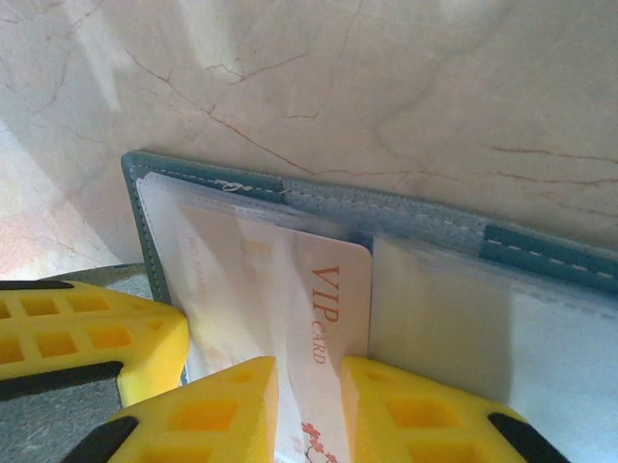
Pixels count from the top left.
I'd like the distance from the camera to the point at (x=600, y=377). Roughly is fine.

Around 6 centimetres

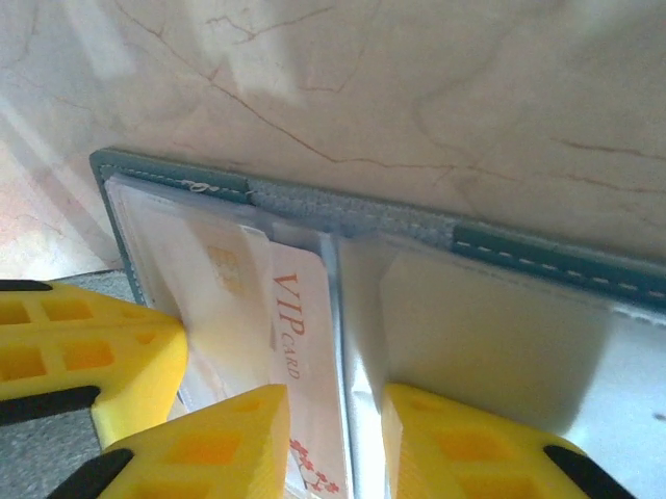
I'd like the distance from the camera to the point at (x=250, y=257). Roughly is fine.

Around 9 centimetres

